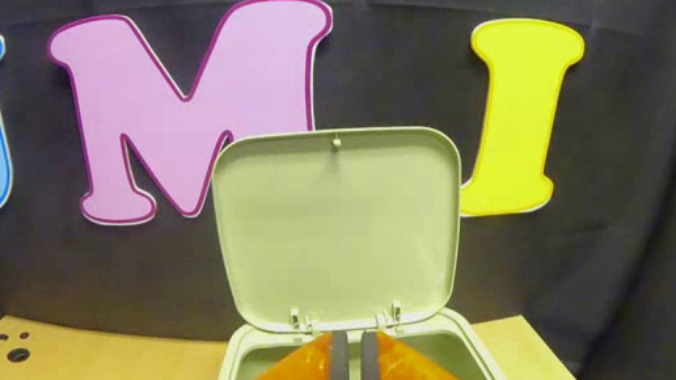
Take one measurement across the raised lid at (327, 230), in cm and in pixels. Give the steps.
Physical span ≈ 18.1 cm
Endpoints: (220, 238), (459, 221)
Apparent span = √((459 − 220)² + (238 − 221)²) = 240 px
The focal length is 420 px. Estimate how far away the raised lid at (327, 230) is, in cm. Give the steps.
Depth = focal length × physical span ÷ apparent span = 420 × 18.1 ÷ 240 = 31.7 cm
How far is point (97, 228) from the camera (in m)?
0.51
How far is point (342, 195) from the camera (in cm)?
29.5
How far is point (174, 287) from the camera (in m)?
0.57
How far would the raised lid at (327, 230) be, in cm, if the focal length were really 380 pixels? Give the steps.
Depth = focal length × physical span ÷ apparent span = 380 × 18.1 ÷ 240 = 28.7 cm
